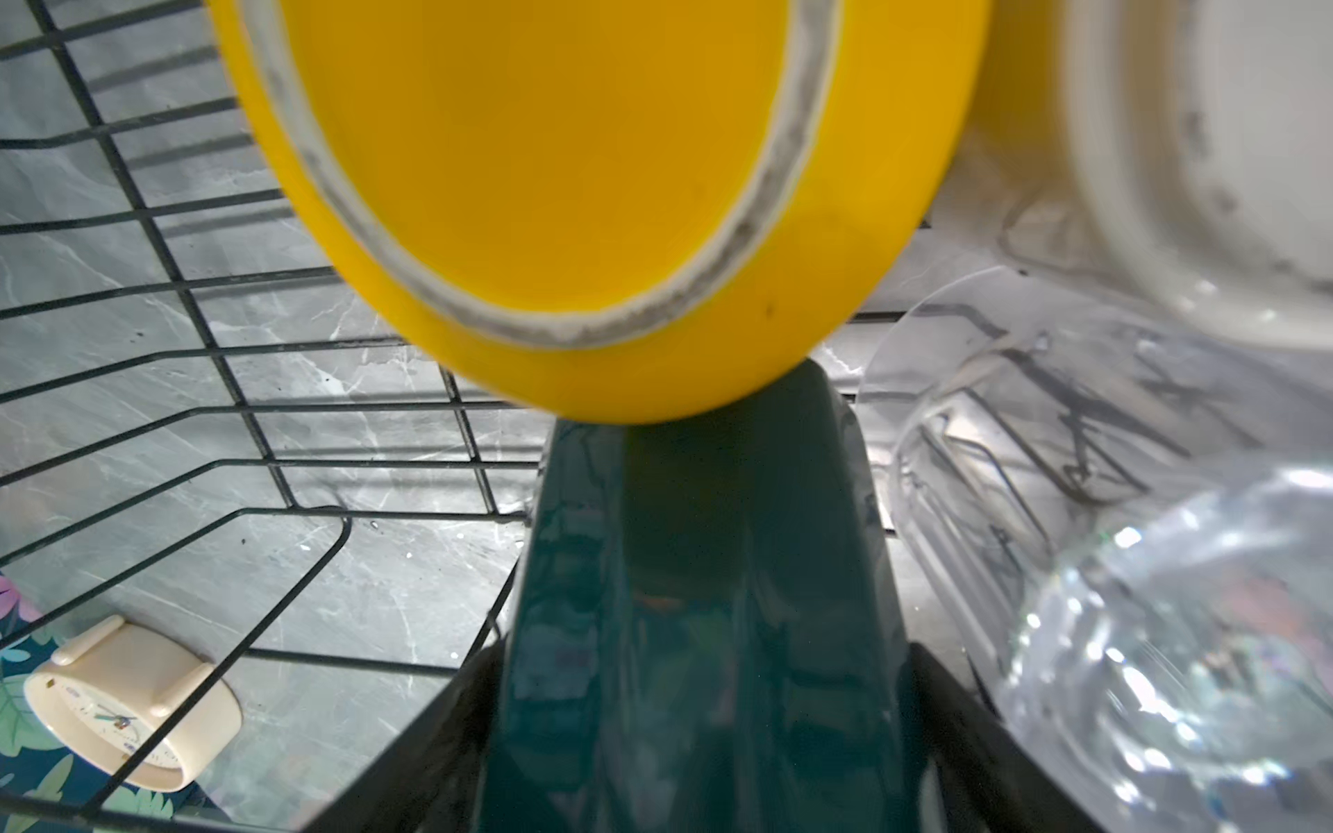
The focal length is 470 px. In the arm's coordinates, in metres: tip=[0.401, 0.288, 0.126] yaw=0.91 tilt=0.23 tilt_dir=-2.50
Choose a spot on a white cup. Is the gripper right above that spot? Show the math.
White cup: pixel (1189, 144)
Where the gripper would land: (748, 426)
Gap right in the picture ≈ 0.053 m
Gap up in the picture ≈ 0.088 m
Picture right, in the arm's axes = (cos(yaw), sin(yaw)) = (cos(0.91), sin(0.91)) = (0.614, 0.790)
Picture up, in the arm's axes = (-sin(yaw), cos(yaw)) = (-0.790, 0.614)
Move = gap right * picture right + gap up * picture up = 0.053 * (0.614, 0.790) + 0.088 * (-0.790, 0.614) = (-0.037, 0.096) m
Target = tip + move = (0.401, 0.288) + (-0.037, 0.096) = (0.364, 0.384) m
Distance to move = sqrt((-0.037)^2 + 0.096^2) = 0.103 m
Lined up (within 0.02 m)? 0.103 >= 0.02, so no
